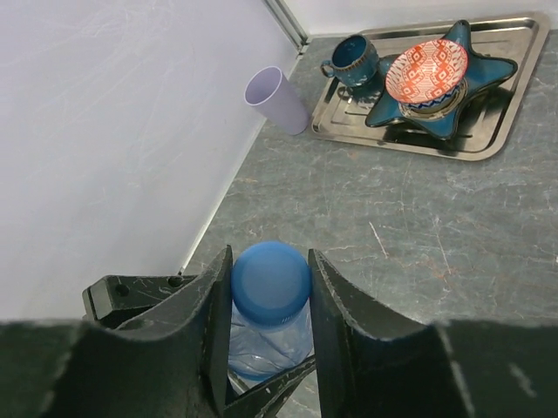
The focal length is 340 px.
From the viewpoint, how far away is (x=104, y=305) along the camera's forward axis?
0.577 ft

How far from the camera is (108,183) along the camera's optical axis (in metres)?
0.656

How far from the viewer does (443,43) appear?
1.708 feet

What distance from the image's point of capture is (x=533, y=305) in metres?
0.390

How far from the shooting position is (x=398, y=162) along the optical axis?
556 millimetres

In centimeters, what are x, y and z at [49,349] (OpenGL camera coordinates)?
(-2.2, -1.4, -3.3)

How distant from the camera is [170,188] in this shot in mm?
753

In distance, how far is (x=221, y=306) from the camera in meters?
0.102

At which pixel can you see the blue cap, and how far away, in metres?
(270,286), 0.128 metres

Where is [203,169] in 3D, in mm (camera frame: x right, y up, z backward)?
(-173, 94, -798)

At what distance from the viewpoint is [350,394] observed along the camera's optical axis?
6.8 cm

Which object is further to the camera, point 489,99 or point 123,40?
point 123,40

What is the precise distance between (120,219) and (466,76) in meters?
0.674

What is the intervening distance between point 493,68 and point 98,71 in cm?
63.3

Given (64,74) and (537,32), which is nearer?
(537,32)

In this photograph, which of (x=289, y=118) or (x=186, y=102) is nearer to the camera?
(x=289, y=118)

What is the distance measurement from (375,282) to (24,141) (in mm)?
596

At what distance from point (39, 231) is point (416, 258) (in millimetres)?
630
